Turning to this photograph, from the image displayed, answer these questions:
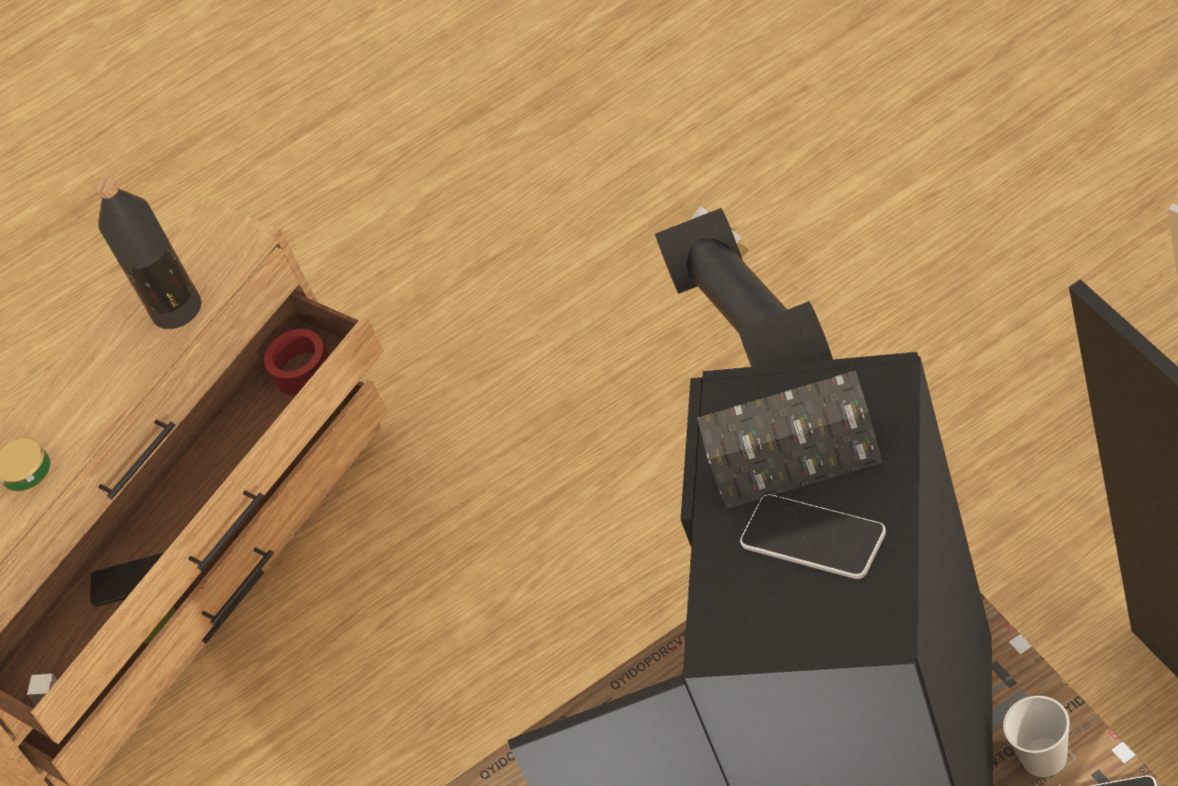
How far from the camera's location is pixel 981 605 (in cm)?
357.5

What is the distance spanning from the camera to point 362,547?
4969mm

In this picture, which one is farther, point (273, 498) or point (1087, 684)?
point (273, 498)

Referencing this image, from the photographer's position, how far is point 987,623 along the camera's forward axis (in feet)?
11.901

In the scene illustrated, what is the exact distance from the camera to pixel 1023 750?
3.451 meters

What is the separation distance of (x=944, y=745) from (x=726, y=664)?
11.08 inches

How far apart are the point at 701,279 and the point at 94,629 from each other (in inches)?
56.72

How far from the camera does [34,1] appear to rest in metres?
6.101

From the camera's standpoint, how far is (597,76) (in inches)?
217.91

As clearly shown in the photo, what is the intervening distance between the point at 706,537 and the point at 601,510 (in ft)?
5.811

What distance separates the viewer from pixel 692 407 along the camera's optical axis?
3.236 meters

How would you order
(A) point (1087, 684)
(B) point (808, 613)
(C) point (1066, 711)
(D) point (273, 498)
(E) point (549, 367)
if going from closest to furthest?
(B) point (808, 613) → (C) point (1066, 711) → (A) point (1087, 684) → (D) point (273, 498) → (E) point (549, 367)

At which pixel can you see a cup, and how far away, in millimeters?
(1038, 734), 3540 millimeters

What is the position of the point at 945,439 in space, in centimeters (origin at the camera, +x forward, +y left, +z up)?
(479.8, -60.6, -7.9)

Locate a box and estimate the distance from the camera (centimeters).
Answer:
(790, 440), 306.3 centimeters

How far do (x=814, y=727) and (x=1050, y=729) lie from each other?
1.847ft

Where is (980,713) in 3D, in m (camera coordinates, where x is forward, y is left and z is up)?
(3.463, -0.480, -0.394)

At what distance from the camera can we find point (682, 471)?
4.895 meters

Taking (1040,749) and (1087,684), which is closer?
(1040,749)
